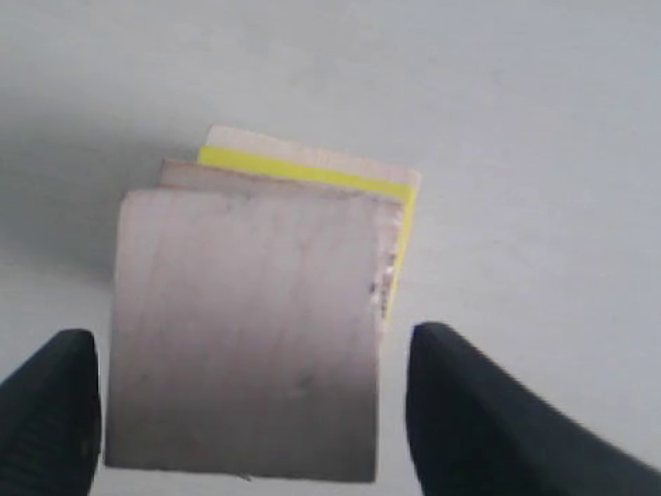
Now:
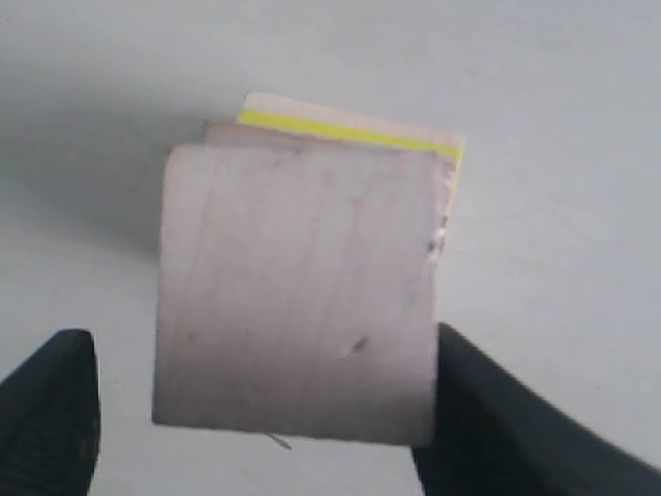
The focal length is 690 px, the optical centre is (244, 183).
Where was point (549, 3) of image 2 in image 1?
[501, 44]
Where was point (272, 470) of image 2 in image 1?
out of view
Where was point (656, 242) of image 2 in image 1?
[602, 275]
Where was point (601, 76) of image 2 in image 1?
[550, 115]
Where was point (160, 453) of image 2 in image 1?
[118, 485]
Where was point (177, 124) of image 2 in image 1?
[141, 154]
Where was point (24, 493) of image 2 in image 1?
on the gripper
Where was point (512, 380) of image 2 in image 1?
on the gripper
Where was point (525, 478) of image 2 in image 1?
on the gripper
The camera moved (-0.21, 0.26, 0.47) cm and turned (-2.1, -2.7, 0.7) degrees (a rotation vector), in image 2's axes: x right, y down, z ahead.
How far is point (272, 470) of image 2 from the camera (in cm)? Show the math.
Same point in image 1: out of view, so can't triangulate
Depth ≈ 32.1 cm
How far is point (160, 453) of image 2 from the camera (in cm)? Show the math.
Same point in image 1: (118, 485)
Lens distortion: small
Without the rotation = (118, 485) rotated by (2.1, 2.7, -0.7) degrees = (156, 455)
Disparity in x = 156 - 160 = -4 px, too small to triangulate
Depth ≈ 32.8 cm
